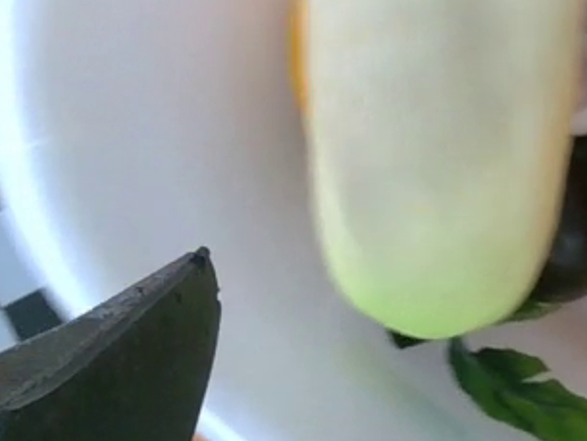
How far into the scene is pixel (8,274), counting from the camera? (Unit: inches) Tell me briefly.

Relative to the camera, pixel (8,274) sits at a depth of 14.6 in.

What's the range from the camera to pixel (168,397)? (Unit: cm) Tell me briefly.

Pixel (168,397) is at a depth of 12.9 cm.

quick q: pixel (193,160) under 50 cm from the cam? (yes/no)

yes

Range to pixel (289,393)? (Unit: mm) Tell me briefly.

Measured from the camera, pixel (289,393) is 208 mm away.

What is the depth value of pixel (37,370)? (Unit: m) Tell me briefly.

From the viewpoint of this photo, pixel (37,370) is 0.099 m away.

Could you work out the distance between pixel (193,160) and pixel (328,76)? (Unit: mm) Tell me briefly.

From pixel (193,160) to pixel (328,76) it is 59 mm.

